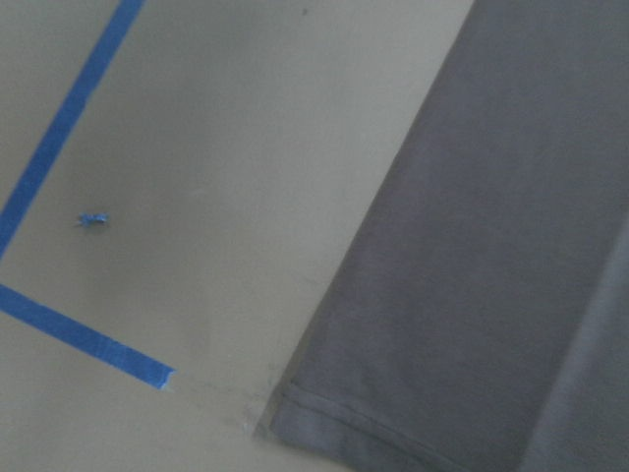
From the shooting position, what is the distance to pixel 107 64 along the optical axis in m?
0.21

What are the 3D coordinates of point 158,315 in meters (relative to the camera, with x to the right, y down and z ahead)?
(-0.067, 0.033, 0.197)

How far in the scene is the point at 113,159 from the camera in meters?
0.20

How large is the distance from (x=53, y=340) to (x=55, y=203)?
0.06 metres

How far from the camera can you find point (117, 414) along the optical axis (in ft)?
0.63

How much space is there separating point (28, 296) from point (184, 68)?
0.397ft

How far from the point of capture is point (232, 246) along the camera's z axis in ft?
0.66

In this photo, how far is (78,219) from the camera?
19.9 centimetres

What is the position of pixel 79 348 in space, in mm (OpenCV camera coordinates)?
(-101, 47, 195)

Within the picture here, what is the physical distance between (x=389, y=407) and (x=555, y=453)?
0.07m

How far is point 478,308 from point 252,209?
0.11 metres

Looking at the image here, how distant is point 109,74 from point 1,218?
7.9 centimetres

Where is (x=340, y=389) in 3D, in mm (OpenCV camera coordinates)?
(11, 65, 197)

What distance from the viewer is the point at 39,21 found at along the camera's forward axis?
207 millimetres

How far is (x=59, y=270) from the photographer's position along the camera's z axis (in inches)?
7.77

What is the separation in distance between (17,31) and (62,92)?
37 mm

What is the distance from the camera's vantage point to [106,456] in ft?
0.63

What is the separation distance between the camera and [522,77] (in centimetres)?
21.0
